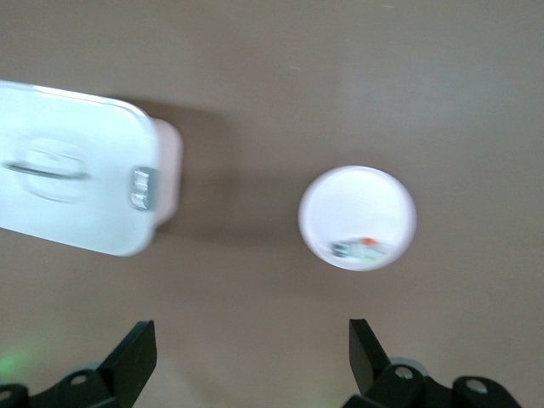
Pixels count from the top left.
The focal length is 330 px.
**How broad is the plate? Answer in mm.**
201

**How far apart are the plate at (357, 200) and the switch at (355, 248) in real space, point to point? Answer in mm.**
83

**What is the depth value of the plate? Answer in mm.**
569

